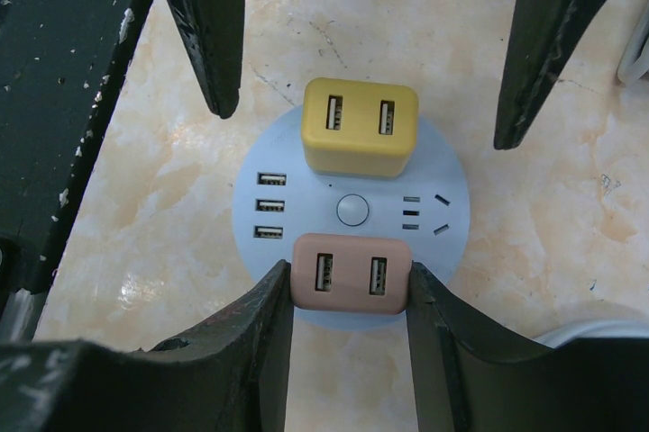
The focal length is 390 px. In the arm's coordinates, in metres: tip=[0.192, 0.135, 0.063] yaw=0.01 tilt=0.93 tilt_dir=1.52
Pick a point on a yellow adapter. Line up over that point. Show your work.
Yellow adapter: pixel (359, 114)
Spot straight below the gripper: (355, 272)
Error right in the image ≈ 0.000 m
Error up in the image ≈ 0.054 m
Image right, in the arm's axes = (cos(yaw), sin(yaw)) = (cos(0.01), sin(0.01)) = (1.000, 0.010)
Image up, in the arm's axes = (-sin(yaw), cos(yaw)) = (-0.010, 1.000)
Move = error right · image right + error up · image up = 0.000 · (1.000, 0.010) + 0.054 · (-0.010, 1.000) = (-0.001, 0.054) m
New position = tip + move = (0.192, 0.135) + (-0.001, 0.054) = (0.191, 0.189) m
Length of the move = √((-0.001)² + 0.054²) = 0.054 m
Lined up before the move (within 0.02 m)? 0.054 ≥ 0.02, so no
